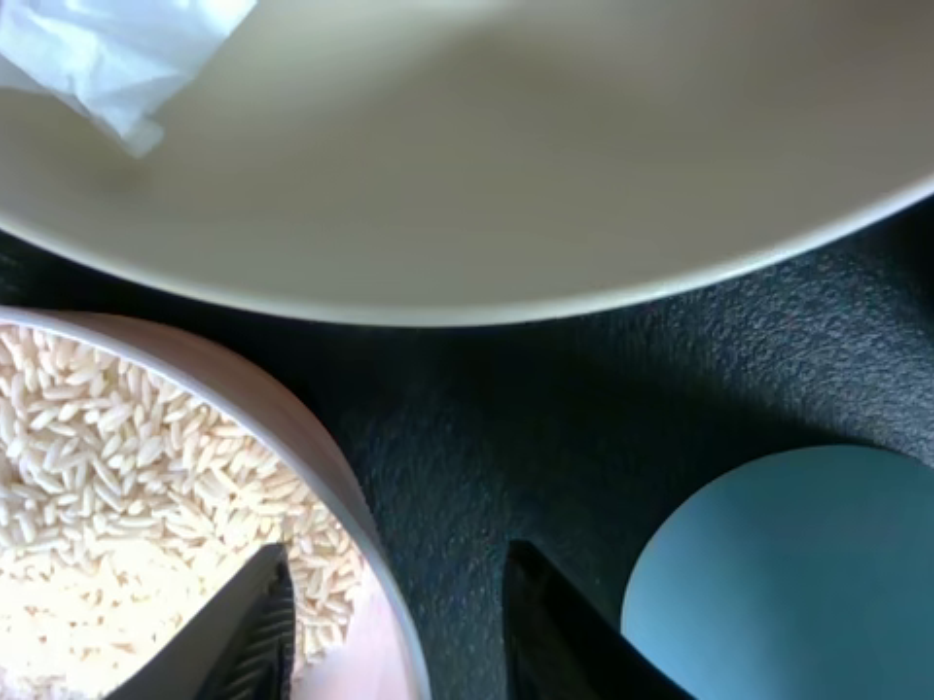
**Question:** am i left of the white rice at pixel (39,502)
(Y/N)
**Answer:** N

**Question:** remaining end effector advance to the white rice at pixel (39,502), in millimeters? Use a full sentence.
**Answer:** Depth-wise, along the approach, the white rice at pixel (39,502) lies in front of the fingers by 15 mm.

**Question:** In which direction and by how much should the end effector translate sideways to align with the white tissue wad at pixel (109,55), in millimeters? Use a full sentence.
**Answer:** Centering the tool tip on the white tissue wad at pixel (109,55) calls for a sideways translation of 33 mm to the left.

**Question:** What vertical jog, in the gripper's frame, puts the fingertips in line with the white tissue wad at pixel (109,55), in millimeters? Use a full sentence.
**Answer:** For the arm to point straight at the white tissue wad at pixel (109,55), its up/down shift in the gripper frame is 71 mm up.

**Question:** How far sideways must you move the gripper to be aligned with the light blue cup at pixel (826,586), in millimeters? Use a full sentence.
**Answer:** The lateral offset of the light blue cup at pixel (826,586) from the gripper fingertips is 67 mm to the right.

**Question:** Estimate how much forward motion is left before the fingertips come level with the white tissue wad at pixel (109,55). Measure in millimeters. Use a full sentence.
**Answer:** Along the gripper's pointing direction, the white tissue wad at pixel (109,55) lies ahead of the fingertips by 9 mm.

